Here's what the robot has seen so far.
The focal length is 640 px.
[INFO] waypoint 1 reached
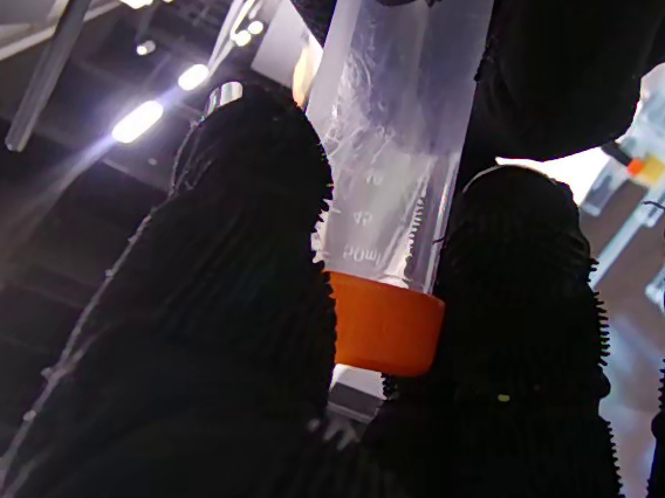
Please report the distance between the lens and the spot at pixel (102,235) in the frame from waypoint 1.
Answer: 4985 millimeters
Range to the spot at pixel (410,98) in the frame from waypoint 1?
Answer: 123 millimeters
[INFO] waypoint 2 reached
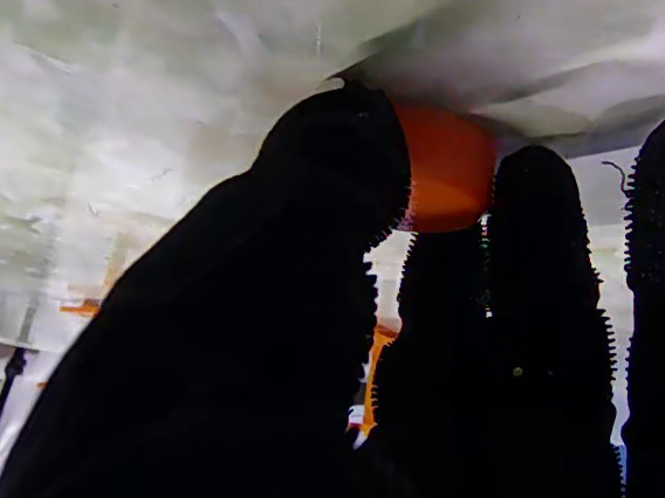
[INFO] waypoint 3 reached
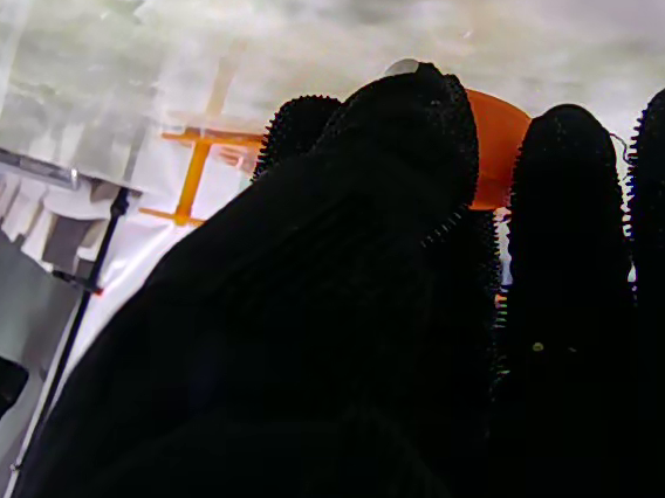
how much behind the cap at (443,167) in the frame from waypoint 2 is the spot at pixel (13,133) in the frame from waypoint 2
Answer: 45 millimeters
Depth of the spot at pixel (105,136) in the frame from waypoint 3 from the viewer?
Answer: 506 millimeters
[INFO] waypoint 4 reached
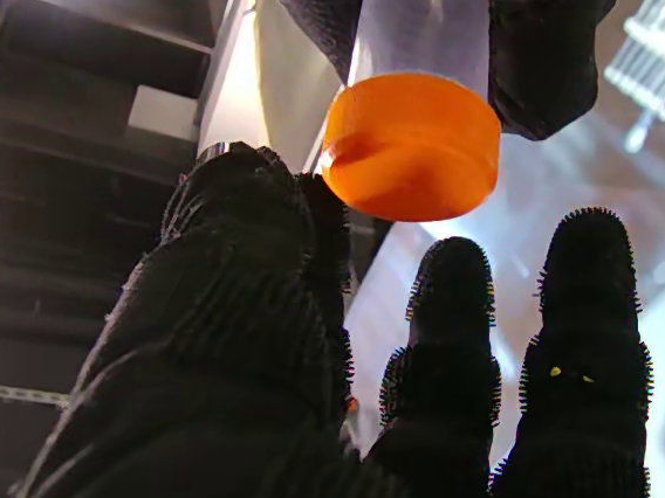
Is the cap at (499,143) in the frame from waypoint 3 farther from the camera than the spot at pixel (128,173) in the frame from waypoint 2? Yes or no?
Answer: No
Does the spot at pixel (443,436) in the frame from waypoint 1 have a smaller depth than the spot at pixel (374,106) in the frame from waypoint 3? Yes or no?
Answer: No
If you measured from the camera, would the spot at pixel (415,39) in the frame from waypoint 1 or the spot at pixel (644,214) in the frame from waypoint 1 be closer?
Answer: The spot at pixel (415,39) in the frame from waypoint 1
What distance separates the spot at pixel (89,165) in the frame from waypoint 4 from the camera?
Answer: 3893 millimeters
